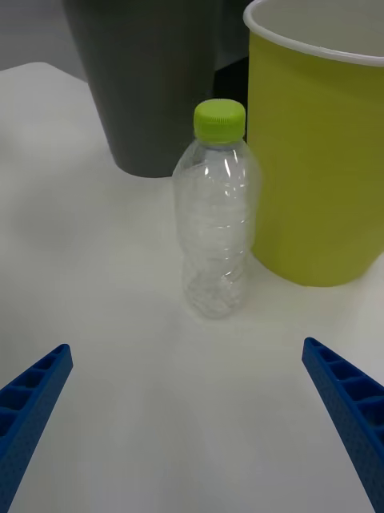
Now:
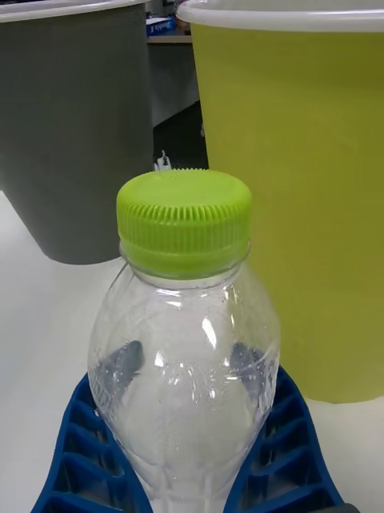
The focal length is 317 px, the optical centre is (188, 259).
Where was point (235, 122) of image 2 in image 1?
[263, 85]
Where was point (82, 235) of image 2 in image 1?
[151, 153]
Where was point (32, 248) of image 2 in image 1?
[109, 160]
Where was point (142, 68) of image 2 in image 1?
[216, 32]
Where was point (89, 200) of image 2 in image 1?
[161, 127]
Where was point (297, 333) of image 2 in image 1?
[282, 223]
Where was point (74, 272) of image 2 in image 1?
[139, 182]
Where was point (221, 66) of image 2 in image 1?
[260, 55]
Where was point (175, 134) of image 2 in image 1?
[233, 85]
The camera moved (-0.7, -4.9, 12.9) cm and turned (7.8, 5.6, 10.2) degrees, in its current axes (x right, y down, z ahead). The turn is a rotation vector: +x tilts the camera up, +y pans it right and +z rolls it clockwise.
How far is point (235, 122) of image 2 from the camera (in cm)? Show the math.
Same point in image 1: (263, 85)
Lens distortion: small
With the camera's turn undone = (263, 85) rotated by (-7.8, -5.6, -10.2) degrees = (202, 132)
Parallax in x = 202 - 235 = -33 px
Pixels from centre = 202 - 188 = 14 px
Depth = (focal length × move right - pixels from centre × move ahead) / parallax = (317 × (-0.7) - 14 × 12.9) / (-33) = (-221.9 - 180.6) / (-33) = -402.5 / (-33) = 12.2 cm
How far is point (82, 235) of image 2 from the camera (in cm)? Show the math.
Same point in image 1: (151, 153)
Lens distortion: small
With the camera's turn undone = (151, 153) rotated by (-7.8, -5.6, -10.2) degrees = (107, 208)
Parallax in y = 208 - 235 = -27 px
Pixels from centre = 208 - 259 = -51 px
Depth = (focal length × move down - pixels from centre × move ahead) / parallax = (317 × (-4.9) - (-51) × 12.9) / (-27) = (-1553.3 - (-657.9)) / (-27) = -895.4 / (-27) = 33.2 cm
